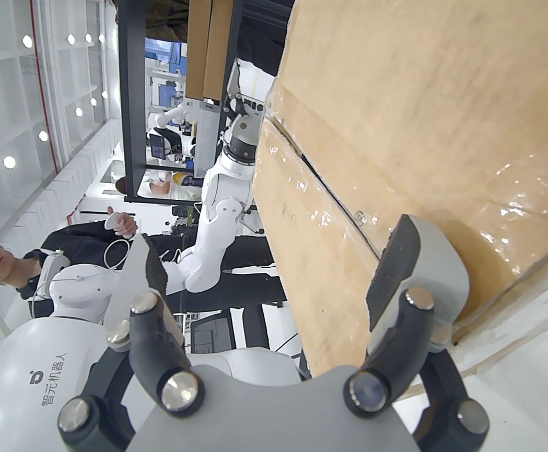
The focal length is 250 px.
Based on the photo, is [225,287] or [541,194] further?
[225,287]

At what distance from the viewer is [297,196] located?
232mm

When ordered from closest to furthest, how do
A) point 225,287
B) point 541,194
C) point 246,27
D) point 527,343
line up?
point 541,194, point 527,343, point 225,287, point 246,27

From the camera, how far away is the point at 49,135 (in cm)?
436.7

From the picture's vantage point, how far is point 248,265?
1.071 metres

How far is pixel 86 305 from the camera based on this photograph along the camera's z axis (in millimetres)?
519

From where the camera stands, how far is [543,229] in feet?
0.212

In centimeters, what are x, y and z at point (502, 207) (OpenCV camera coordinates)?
(7.5, -0.5, 7.5)

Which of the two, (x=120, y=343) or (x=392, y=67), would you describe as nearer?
(x=120, y=343)

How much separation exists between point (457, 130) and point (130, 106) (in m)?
0.936

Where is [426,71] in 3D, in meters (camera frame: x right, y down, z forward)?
(0.072, -0.072, 0.107)

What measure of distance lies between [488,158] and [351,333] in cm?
12.4

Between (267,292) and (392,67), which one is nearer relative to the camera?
(392,67)

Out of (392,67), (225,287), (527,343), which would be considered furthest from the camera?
(225,287)

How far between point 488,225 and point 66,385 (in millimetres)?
522

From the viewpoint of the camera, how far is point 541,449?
177mm

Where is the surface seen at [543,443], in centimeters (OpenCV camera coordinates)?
(21.4, 17.6, 17.6)

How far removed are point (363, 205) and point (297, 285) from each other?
0.365 ft

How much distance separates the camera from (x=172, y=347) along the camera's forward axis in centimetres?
7.3

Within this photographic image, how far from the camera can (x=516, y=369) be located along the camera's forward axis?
0.197 meters

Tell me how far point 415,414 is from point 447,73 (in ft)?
1.192

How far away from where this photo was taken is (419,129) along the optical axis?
107 mm

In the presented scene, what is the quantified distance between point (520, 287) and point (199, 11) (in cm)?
96.3
